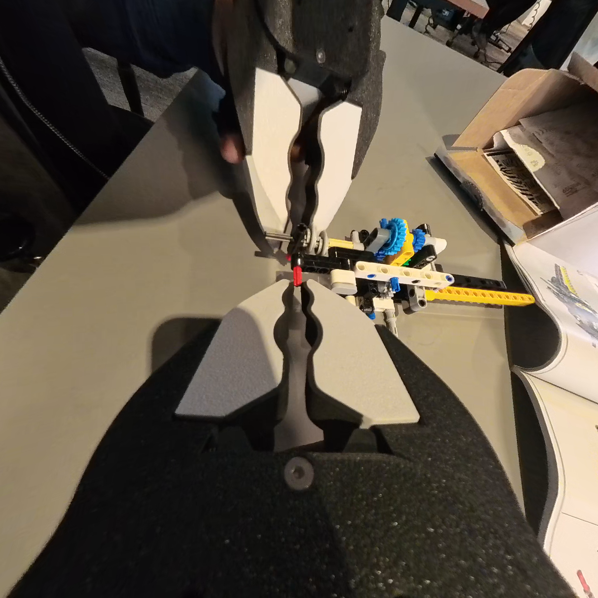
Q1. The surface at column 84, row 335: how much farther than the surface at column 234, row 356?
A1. approx. 53 millimeters

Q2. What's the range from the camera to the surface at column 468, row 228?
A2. approx. 264 millimeters

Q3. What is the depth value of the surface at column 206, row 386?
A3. approx. 71 millimeters

